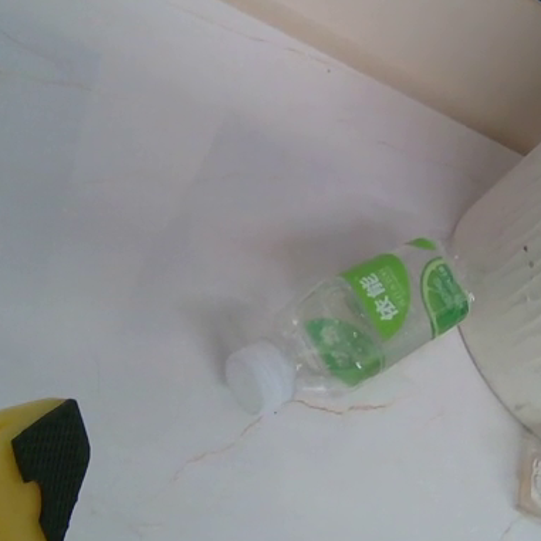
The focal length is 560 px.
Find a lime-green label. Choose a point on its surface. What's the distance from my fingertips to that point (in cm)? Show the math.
Where the fingertips would meet: at (360, 425), depth ≈ 9.4 cm
Lime-green label: at (376, 281), depth ≈ 29.8 cm
Forward = object depth − fingertip depth = 29.8 − 9.4 = 20.4 cm
Right of the fingertips ≈ 1.2 cm
Down from the fingertips ≈ -0.1 cm
Total distance = √(forward² + right² + down²) = √(20.4² + 1.2² + (-0.1)²) = 20.4 cm
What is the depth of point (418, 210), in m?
0.428
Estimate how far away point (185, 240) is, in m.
0.315
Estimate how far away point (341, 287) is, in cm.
28.5
